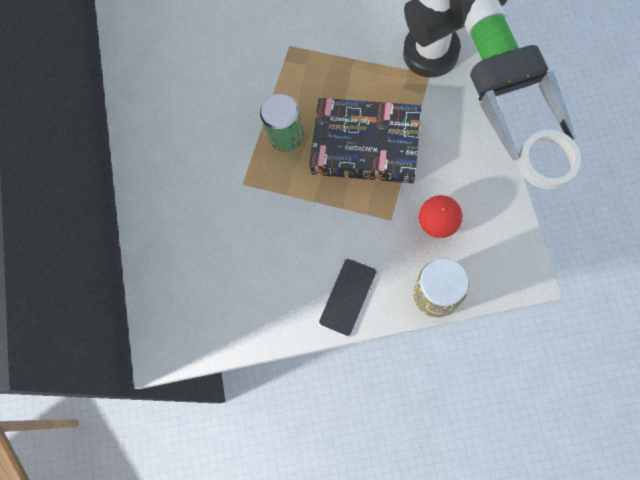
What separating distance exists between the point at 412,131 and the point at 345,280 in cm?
31.5

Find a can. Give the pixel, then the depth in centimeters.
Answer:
[282, 122], 109.6 centimeters

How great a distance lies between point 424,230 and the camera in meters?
1.094

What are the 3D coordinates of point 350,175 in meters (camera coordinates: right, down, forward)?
(0.060, -0.127, 1.158)

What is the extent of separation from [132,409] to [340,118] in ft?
4.133

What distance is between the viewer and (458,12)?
3.429 ft

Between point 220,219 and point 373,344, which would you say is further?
point 373,344

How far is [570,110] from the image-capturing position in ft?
6.775

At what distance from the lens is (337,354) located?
74.55 inches

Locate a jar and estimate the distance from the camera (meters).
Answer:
[441, 287], 0.974 meters

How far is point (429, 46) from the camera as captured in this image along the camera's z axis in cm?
115.5

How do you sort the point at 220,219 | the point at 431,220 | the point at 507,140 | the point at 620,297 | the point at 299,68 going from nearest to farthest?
the point at 507,140 < the point at 431,220 < the point at 220,219 < the point at 299,68 < the point at 620,297

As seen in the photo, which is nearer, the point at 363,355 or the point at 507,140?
the point at 507,140

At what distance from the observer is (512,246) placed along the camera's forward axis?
110.9 centimetres

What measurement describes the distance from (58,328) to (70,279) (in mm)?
104

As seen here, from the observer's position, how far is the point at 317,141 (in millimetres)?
1143

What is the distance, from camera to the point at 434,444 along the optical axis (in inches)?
70.68

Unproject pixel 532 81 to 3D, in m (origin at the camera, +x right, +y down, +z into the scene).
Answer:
(0.367, -0.274, 1.015)

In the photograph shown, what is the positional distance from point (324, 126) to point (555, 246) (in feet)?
3.688
